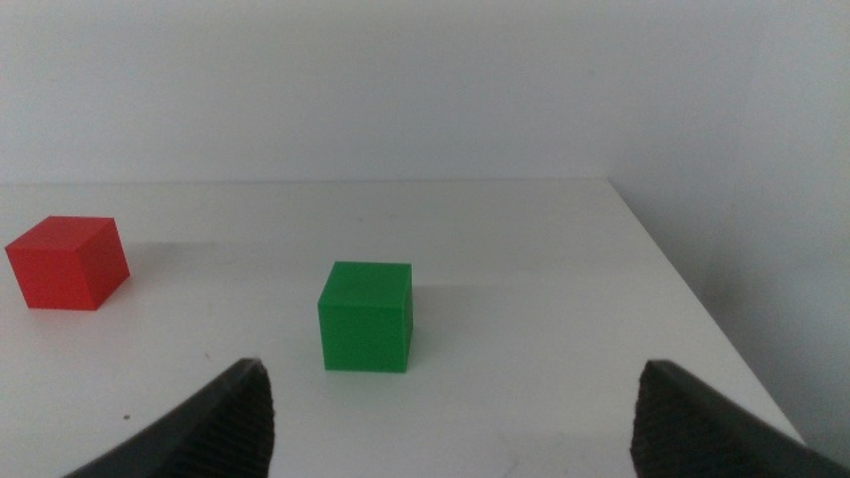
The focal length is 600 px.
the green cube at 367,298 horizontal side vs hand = left
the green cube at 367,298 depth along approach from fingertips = 22.3 centimetres
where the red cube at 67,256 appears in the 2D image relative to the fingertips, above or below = above
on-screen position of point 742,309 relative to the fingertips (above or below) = above
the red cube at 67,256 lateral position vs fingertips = left 25.3 centimetres
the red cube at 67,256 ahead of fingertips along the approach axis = 28.3 centimetres
